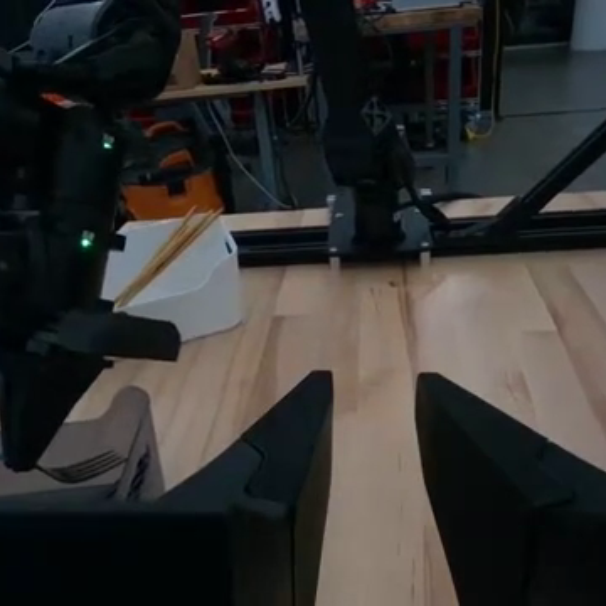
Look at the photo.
Prompt: Moving forward 65 centimetres along where it's aimed, does the hand stay short of the white bin at pixel (192, 297)?
Response: No.

Prompt: If you want to line up with the white bin at pixel (192, 297), is it a left or a right move? Use a full sentence.
Response: Compared with the jaws, the white bin at pixel (192, 297) is off to the left.

